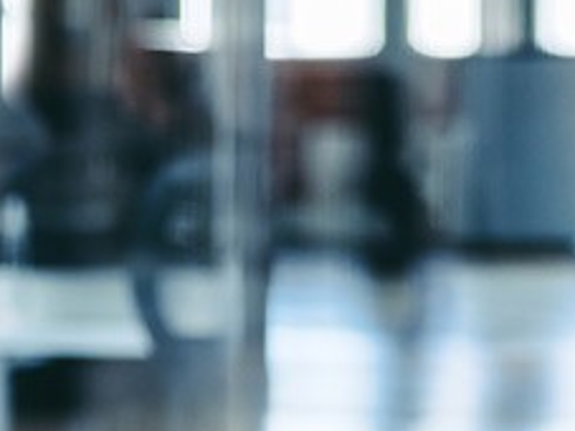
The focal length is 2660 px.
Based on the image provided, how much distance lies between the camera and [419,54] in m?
7.33

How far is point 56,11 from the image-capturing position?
4.05 meters

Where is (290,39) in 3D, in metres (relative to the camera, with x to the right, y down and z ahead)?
(0.00, -0.32, 4.86)

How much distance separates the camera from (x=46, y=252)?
13.6 ft

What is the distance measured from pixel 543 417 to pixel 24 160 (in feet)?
13.9

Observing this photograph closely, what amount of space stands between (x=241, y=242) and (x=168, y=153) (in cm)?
22

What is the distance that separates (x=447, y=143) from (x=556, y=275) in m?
1.52

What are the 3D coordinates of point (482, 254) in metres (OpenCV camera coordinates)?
(0.54, 0.11, 7.69)

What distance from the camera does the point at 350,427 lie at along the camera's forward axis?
7.60 metres

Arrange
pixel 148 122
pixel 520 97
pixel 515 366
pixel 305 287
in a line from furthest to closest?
1. pixel 515 366
2. pixel 305 287
3. pixel 520 97
4. pixel 148 122

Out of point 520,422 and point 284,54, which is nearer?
point 284,54

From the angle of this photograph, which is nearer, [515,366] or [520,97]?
[520,97]

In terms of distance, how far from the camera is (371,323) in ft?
27.9

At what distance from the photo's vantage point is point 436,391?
888 centimetres

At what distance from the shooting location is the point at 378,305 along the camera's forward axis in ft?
28.7

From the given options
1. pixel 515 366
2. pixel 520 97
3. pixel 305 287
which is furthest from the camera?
pixel 515 366

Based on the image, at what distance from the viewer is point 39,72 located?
13.3 feet

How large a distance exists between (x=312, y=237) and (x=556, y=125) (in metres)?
3.47

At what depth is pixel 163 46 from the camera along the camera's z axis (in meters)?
4.15

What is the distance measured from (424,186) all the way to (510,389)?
4.50 ft

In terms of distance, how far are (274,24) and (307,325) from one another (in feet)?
7.83

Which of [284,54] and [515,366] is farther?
[515,366]

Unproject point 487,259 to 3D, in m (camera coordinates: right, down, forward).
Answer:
(0.56, 0.13, 7.79)
